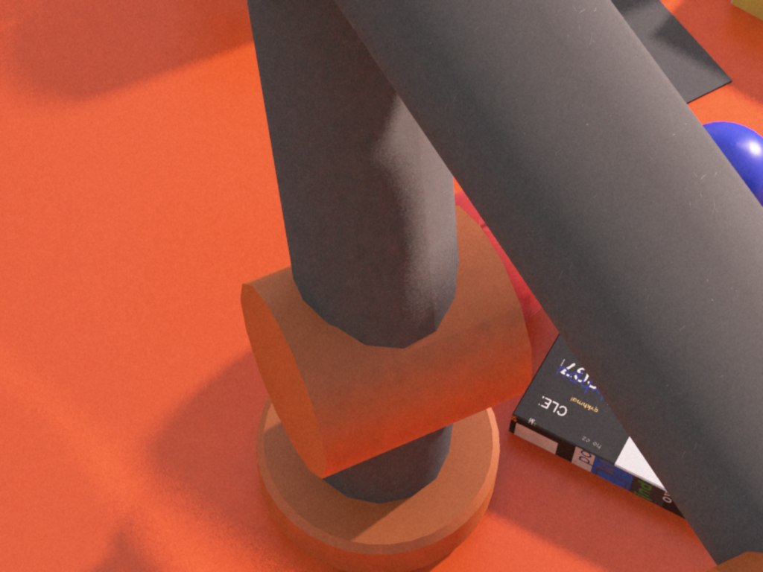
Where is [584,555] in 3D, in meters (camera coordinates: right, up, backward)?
(0.109, -0.145, -0.899)

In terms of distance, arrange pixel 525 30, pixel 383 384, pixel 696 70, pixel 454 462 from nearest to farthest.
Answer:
pixel 525 30 → pixel 383 384 → pixel 454 462 → pixel 696 70

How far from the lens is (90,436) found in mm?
928

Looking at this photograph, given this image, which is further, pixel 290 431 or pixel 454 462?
pixel 454 462

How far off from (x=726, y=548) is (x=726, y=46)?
644mm

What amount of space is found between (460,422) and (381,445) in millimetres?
130

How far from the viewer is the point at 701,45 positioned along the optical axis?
1.093 meters

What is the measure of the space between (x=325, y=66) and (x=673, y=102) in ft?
0.528

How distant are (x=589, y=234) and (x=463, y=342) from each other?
10.05 inches

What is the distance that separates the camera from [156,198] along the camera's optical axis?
1016 millimetres

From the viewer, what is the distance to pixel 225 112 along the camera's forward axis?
41.43 inches

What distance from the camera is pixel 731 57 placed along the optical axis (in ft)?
3.569

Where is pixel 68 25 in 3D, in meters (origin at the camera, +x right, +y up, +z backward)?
(-0.203, 0.169, -1.086)

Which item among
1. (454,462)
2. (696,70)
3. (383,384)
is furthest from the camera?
(696,70)

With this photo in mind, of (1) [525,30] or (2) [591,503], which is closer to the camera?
(1) [525,30]

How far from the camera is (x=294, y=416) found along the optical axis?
2.609ft

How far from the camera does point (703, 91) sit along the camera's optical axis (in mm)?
1069

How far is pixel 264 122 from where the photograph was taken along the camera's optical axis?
41.29 inches

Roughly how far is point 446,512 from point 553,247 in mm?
374

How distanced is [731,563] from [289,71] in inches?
10.58

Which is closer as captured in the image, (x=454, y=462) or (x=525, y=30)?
(x=525, y=30)

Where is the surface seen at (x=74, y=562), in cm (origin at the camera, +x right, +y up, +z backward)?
(-16.4, -14.7, -88.8)

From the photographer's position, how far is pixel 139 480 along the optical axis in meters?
0.915
